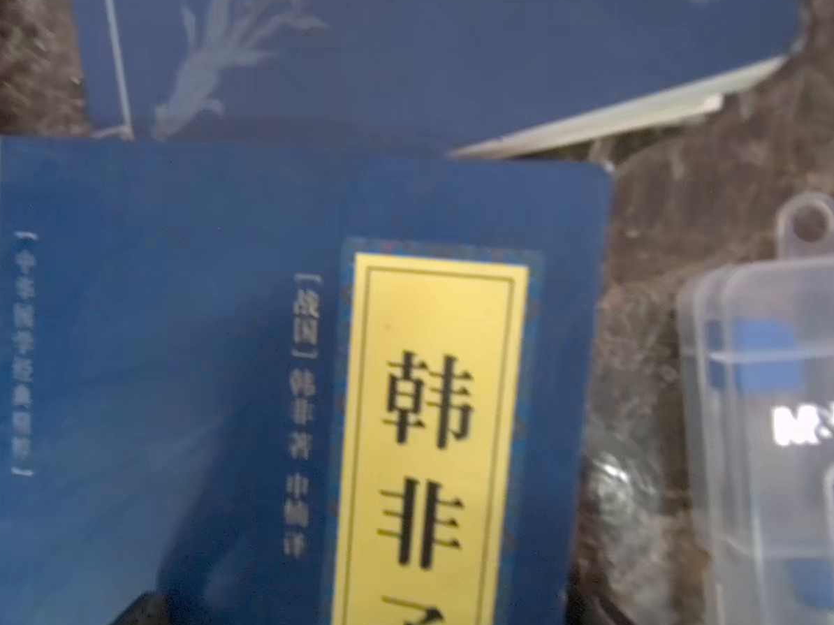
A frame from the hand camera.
Q1. How would you describe where the book at (259,439) is, relative to the fingers, on all three gripper axes? A rough figure will do.
A1. 0.02 metres left, 0.03 metres up and 0.00 metres forward.

Q2. Is the yellow label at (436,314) less than 0.1 metres from where the fingers end? (yes/no)
A2. yes

